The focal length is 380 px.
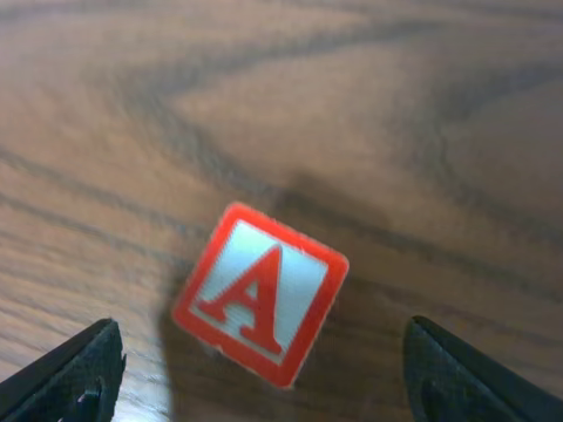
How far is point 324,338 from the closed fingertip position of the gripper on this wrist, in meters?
0.022

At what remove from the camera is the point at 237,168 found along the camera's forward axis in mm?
121

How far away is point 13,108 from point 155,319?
97 millimetres

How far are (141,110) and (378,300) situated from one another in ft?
0.323

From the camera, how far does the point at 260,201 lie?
0.385 ft

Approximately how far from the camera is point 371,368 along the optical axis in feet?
0.341

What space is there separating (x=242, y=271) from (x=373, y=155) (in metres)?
0.061

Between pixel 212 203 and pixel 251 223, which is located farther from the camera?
pixel 212 203

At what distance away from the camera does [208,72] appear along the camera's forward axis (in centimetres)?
13.0

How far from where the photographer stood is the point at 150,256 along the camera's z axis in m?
0.116

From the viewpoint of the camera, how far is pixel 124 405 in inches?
4.21

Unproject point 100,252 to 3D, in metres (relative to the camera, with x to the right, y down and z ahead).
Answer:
(-0.058, 0.013, 0.118)

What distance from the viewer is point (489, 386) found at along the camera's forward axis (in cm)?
6.5

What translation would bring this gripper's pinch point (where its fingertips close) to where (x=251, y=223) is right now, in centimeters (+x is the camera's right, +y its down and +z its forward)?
(0.0, -3.2, -1.4)

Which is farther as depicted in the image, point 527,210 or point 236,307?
point 527,210

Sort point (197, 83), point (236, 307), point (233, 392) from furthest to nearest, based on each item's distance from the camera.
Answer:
1. point (197, 83)
2. point (233, 392)
3. point (236, 307)

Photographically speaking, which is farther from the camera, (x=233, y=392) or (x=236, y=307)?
(x=233, y=392)

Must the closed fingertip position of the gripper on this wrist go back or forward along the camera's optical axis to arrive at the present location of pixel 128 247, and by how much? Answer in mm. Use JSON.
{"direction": "forward", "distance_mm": 23}

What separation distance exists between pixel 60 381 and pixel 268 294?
1.70 inches

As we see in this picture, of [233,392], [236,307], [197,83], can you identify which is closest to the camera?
[236,307]

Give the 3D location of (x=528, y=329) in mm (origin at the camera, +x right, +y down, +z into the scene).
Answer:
(64, 31, 103)

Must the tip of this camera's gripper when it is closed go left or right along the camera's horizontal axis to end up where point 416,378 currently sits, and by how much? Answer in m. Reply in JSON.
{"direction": "right", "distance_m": 0.035}

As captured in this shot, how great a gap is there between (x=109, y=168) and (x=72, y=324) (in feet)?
0.168

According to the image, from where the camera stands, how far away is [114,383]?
9.2 cm

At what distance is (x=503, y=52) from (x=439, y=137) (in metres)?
0.035

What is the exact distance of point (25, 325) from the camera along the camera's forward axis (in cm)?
11.5

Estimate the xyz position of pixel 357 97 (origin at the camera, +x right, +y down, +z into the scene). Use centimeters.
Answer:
(2.4, -3.6, 12.3)
